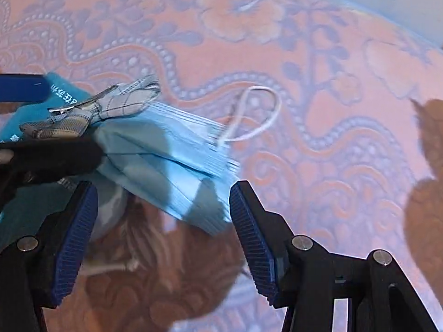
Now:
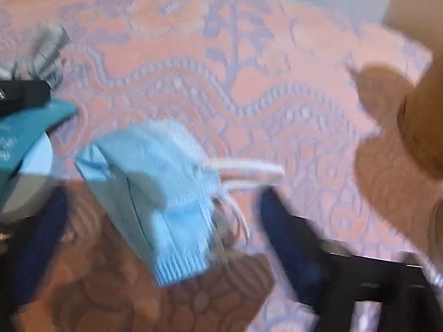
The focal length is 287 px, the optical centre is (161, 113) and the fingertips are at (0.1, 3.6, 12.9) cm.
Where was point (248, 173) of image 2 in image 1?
[314, 212]
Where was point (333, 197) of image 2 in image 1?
[382, 242]
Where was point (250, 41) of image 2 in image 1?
[326, 60]
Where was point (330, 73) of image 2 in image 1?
[396, 106]
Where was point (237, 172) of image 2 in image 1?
[305, 210]
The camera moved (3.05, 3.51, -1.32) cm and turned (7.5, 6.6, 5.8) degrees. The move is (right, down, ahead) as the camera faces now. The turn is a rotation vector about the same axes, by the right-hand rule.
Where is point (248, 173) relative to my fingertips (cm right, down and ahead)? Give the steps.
In image 1: (314, 212)
Lens distortion: too large to triangulate
Depth ≈ 16.5 cm
Right of the camera ≈ 5.3 cm
Down from the camera ≈ 3.6 cm
Offset = (right, down, depth) − fingertips = (5.3, 3.6, 16.5) − (0.1, 3.6, 12.9) = (5.2, 0.0, 3.6) cm
Between the fingers? no
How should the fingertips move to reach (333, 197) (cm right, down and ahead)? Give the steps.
In image 1: (382, 242)
Lens distortion: too large to triangulate
Depth ≈ 14.9 cm
Right of the camera ≈ 10.7 cm
Down from the camera ≈ 5.2 cm
Offset = (right, down, depth) − fingertips = (10.7, 5.2, 14.9) − (0.1, 3.6, 12.9) = (10.6, 1.6, 2.0) cm
Between the fingers? no
